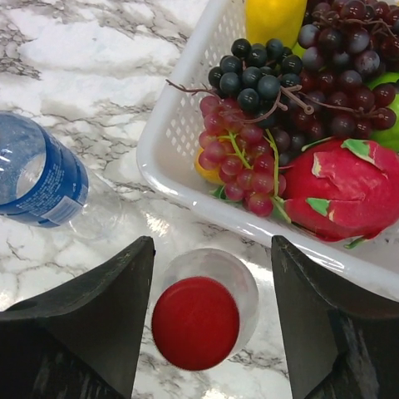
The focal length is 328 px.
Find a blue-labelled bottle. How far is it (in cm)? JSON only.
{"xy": [20, 171], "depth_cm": 18.5}
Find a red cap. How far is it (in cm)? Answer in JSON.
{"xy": [197, 323], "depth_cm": 10.9}
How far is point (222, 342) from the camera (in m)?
0.108
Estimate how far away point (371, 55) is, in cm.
27.1
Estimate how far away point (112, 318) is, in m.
0.094
